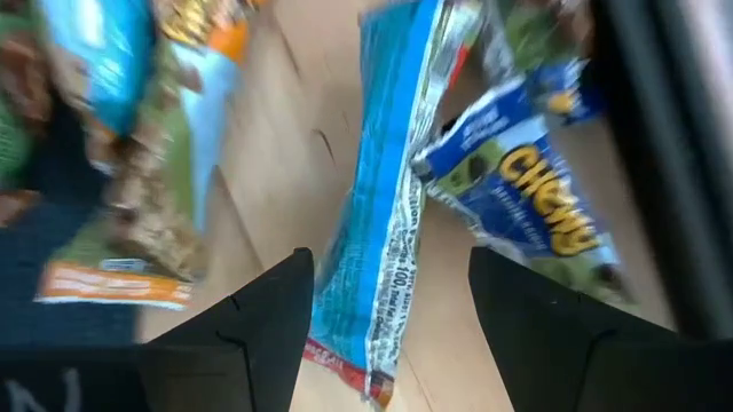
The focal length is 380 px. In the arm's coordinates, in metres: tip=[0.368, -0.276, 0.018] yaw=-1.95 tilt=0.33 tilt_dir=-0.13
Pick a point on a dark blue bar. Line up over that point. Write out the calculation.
Dark blue bar: at (518, 181)
Where the gripper would land: (400, 267)
Gap right in the image ≈ 0.032 m
Gap up in the image ≈ 0.026 m
Image right, in the arm's axes = (cos(yaw), sin(yaw)) = (cos(-1.95), sin(-1.95)) = (-0.370, -0.929)
Image up, in the arm's axes = (-sin(yaw), cos(yaw)) = (0.929, -0.370)
Move = gap right · image right + gap up · image up = 0.032 · (-0.370, -0.929) + 0.026 · (0.929, -0.370) = (0.012, -0.039) m
Goal = tip + move = (0.368, -0.276) + (0.012, -0.039) = (0.380, -0.315) m
Length of the move = √(0.012² + (-0.039)²) = 0.041 m
Lined up before the move (within 0.02 m)? 0.041 ≥ 0.02, so no
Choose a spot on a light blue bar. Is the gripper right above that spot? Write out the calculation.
Light blue bar: at (387, 196)
Where the gripper would land: (400, 267)
Gap right in the image ≈ -0.003 m
Gap up in the image ≈ 0.021 m
Image right, in the arm's axes = (cos(yaw), sin(yaw)) = (cos(-1.95), sin(-1.95)) = (-0.370, -0.929)
Image up, in the arm's axes = (-sin(yaw), cos(yaw)) = (0.929, -0.370)
Move = gap right · image right + gap up · image up = -0.003 · (-0.370, -0.929) + 0.021 · (0.929, -0.370) = (0.021, -0.005) m
Goal = tip + move = (0.368, -0.276) + (0.021, -0.005) = (0.389, -0.281) m
Length of the move = √(0.021² + (-0.005)²) = 0.022 m
Lined up (within 0.02 m)? 0.022 ≥ 0.02, so no
